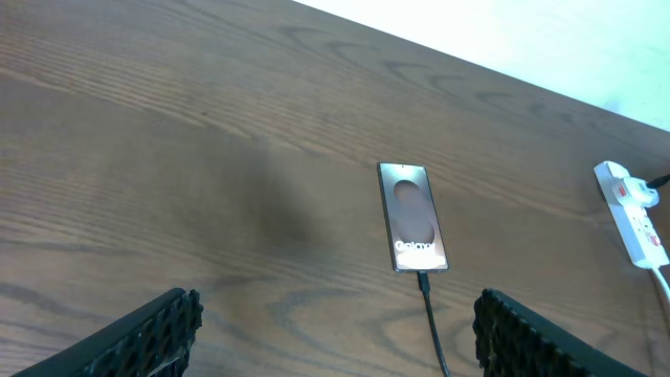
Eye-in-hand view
Prompt: What's the length of the vector from the point at [307, 64] to the point at [291, 53]? [cm] Return JSON.
Response: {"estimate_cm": 3.2}

Prompt: How far off is the point at [291, 53] from whoever took this picture? [cm] Return JSON.
Response: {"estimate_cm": 56.8}

Prompt: Between the point at [307, 64] and the point at [223, 161], which is further from where the shot was taken? Return JSON.
Response: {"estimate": "point at [307, 64]"}

Prompt: The point at [74, 198] vs the point at [148, 63], which is nearer the lens? Return JSON.
Response: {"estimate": "point at [74, 198]"}

